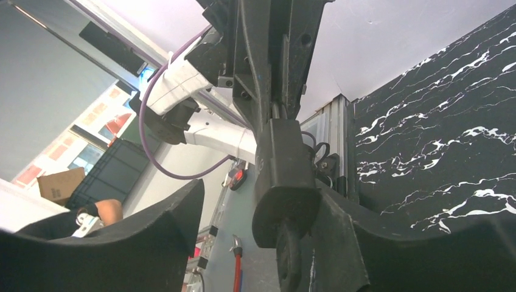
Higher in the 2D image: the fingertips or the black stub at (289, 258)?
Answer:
the fingertips
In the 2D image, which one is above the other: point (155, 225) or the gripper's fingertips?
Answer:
the gripper's fingertips
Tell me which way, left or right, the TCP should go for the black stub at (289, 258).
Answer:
right
